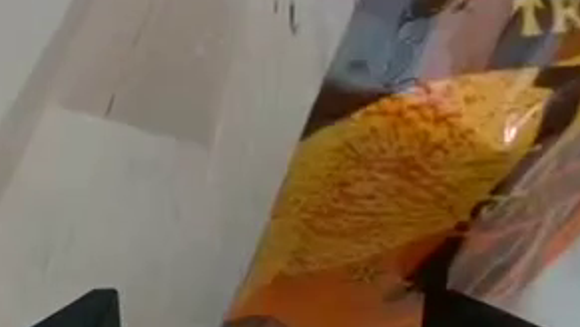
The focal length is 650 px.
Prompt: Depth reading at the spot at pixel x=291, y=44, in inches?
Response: 8.0 inches

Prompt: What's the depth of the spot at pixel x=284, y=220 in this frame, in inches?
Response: 3.9 inches

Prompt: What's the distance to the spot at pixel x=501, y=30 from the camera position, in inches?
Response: 3.2 inches

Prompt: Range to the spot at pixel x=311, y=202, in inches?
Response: 3.7 inches

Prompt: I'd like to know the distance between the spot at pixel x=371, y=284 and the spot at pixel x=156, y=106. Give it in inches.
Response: 3.5 inches

